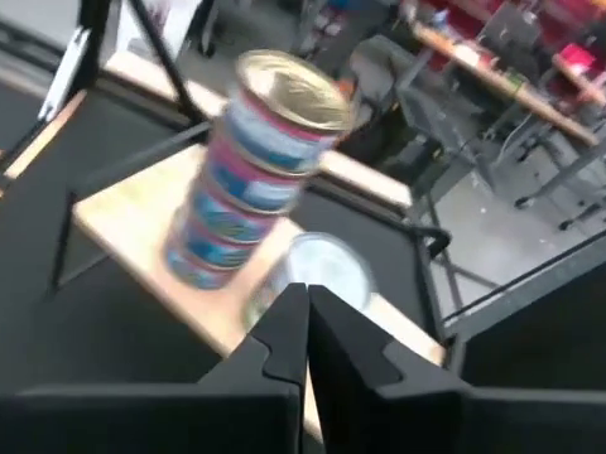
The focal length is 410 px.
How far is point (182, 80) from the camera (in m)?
0.70
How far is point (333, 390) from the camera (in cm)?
7.7
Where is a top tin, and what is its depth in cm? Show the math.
Position in the image: (289, 86)
Opposite edges: (241, 56), (350, 125)
Size in the image = √((350 − 241)² + (125 − 56)²) = 129 px
Real size ≈ 8.7 cm
Distance from the camera = focal length × real size ÷ size in the image = 410 × 8.7 ÷ 129 = 27.7 cm
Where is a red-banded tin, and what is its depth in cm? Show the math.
Position in the image: (259, 189)
Opposite edges: (207, 153), (290, 205)
Size in the image = √((290 − 207)² + (205 − 153)²) = 98 px
Real size ≈ 7.3 cm
Distance from the camera = focal length × real size ÷ size in the image = 410 × 7.3 ÷ 98 = 30.5 cm
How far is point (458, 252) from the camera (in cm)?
267.1
